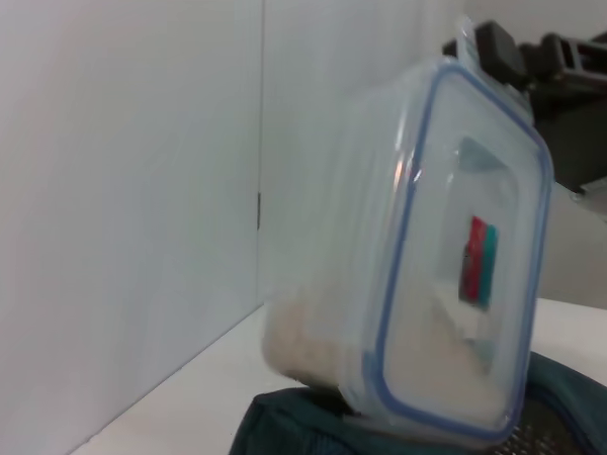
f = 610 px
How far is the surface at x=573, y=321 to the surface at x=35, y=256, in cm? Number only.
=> 64.0
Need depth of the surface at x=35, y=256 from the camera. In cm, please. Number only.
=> 40.4
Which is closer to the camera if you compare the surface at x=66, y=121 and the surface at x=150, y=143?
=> surface at x=66, y=121
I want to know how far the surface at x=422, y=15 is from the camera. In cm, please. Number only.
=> 119.5
